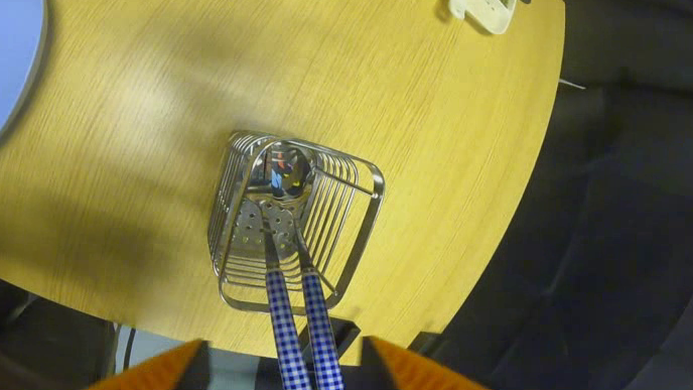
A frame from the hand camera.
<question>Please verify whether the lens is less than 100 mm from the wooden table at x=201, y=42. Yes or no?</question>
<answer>No.</answer>
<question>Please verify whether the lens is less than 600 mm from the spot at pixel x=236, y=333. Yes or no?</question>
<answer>Yes.</answer>
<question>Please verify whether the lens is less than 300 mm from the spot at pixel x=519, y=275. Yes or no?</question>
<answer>No.</answer>
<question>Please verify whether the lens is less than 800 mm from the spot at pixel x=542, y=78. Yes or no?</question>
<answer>Yes.</answer>
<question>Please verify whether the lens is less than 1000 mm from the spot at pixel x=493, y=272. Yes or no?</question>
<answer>Yes.</answer>
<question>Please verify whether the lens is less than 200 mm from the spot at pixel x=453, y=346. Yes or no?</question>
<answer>No.</answer>
